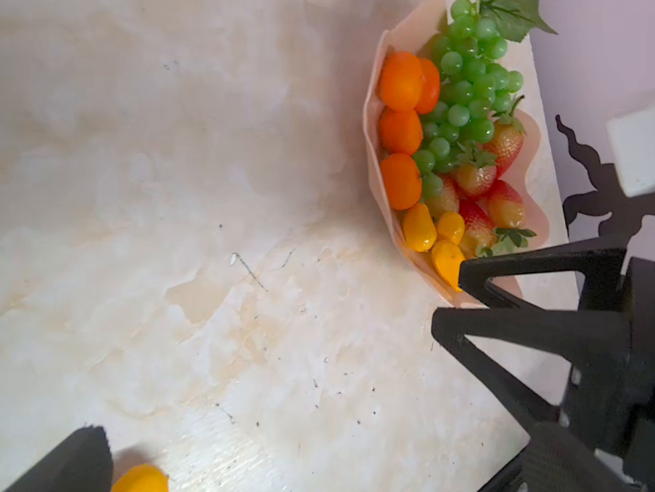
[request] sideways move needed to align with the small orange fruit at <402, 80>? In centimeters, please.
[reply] Right by 6.9 cm.
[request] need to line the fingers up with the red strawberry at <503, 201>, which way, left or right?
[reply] Right.
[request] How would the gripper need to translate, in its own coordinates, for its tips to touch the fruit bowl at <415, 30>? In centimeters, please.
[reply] Right by 8.7 cm, then up by 4.1 cm, then forward by 32.8 cm.
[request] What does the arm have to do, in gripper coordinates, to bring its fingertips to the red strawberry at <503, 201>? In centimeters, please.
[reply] Right by 17.2 cm, then down by 9.0 cm, then forward by 29.4 cm.
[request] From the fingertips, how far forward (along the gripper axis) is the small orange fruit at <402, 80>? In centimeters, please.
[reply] 27.6 cm.
